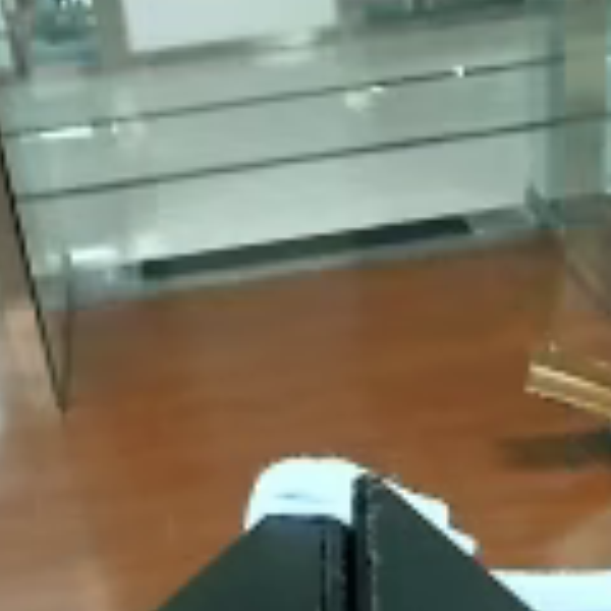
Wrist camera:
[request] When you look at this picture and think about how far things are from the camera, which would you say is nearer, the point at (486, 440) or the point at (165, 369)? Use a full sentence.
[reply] Between the point at (486, 440) and the point at (165, 369), the one closer to the camera is the point at (486, 440).
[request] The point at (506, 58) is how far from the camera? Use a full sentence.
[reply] The distance between the lens and the point at (506, 58) is 2.40 meters.
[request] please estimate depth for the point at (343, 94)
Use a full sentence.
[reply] Relative to the camera, the point at (343, 94) sits at a depth of 2.39 meters.
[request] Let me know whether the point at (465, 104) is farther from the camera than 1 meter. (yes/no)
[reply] Yes
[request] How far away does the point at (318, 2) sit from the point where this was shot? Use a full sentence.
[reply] The range from the camera to the point at (318, 2) is 2.30 meters.
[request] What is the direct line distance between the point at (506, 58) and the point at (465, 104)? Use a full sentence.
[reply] A string stretched from the point at (506, 58) to the point at (465, 104) would measure 0.12 meters.
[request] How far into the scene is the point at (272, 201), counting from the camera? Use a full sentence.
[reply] The camera sees the point at (272, 201) at a depth of 2.47 meters.
